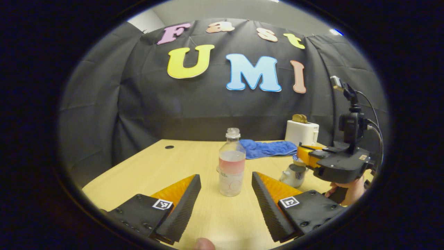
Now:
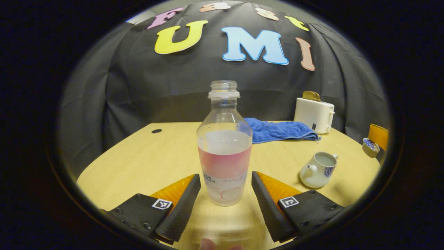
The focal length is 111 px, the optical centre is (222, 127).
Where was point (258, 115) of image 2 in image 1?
[254, 136]
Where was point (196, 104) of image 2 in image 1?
[204, 127]
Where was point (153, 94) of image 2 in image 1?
[166, 114]
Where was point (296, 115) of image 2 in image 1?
[286, 134]
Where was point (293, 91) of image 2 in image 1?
[285, 114]
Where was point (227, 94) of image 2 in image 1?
[234, 136]
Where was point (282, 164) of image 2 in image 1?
[269, 172]
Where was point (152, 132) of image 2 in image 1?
[165, 147]
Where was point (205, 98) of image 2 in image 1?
[211, 121]
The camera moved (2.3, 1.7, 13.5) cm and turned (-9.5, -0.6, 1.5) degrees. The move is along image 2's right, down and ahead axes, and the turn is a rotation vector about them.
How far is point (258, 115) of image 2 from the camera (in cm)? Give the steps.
Match in image 1: (254, 136)
Lens distortion: small
Without the rotation = (254, 136) rotated by (9.5, 0.6, -1.5) degrees = (255, 117)
Parallax in x = 255 - 258 = -3 px, too small to triangulate
Depth by eye ≈ 60.4 cm
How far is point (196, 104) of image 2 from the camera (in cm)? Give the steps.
Match in image 1: (204, 127)
Lens distortion: too large to triangulate
Depth by eye ≈ 57.4 cm
